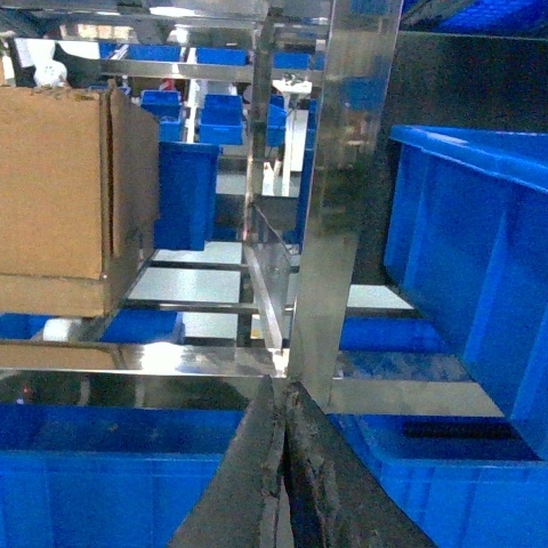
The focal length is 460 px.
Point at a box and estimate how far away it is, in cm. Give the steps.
Location: (14, 199)
Endpoints: (5, 310), (12, 88)
Apparent span = sqrt((12 - 5)^2 + (310 - 88)^2) = 222 px
Actual span: about 18.6 cm
Depth = focal length * actual span / apparent span = 460 * 18.6 / 222 = 38.5 cm
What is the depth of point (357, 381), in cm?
38.4
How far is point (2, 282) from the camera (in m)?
0.400
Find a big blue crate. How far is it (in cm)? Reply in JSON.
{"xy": [43, 476], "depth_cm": 59.2}
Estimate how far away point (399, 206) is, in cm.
50.0
